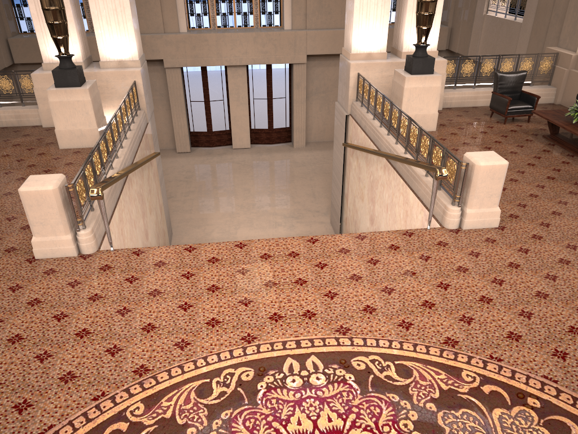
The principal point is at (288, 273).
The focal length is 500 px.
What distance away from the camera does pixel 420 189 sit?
21.7 ft

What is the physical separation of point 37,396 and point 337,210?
8.70 meters

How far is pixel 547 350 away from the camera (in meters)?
4.14

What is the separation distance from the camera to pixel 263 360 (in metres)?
4.08

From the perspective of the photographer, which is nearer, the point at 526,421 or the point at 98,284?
the point at 526,421

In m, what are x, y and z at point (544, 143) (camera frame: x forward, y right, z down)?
(8.48, 4.35, -2.23)

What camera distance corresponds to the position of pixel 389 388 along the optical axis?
3.80 metres

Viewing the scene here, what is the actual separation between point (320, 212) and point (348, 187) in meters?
2.49

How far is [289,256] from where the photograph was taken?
214 inches

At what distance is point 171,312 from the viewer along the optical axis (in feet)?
15.1

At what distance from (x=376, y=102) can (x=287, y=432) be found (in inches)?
265

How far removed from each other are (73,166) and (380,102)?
5.10 m

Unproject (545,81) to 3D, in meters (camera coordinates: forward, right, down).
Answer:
(10.61, 5.48, -4.12)

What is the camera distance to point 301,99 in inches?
646

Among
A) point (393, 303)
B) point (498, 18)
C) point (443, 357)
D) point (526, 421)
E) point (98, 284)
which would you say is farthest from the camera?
point (498, 18)

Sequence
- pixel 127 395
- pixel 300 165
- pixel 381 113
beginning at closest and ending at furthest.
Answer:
pixel 127 395 → pixel 381 113 → pixel 300 165

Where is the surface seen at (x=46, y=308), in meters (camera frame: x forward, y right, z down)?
(4.68, -2.29, 0.32)

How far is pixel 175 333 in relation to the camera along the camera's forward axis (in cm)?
436

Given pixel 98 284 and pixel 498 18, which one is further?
pixel 498 18

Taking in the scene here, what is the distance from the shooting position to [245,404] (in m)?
3.68

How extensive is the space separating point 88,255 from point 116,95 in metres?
5.08

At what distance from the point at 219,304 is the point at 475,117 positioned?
7455 millimetres

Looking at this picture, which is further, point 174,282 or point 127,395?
point 174,282
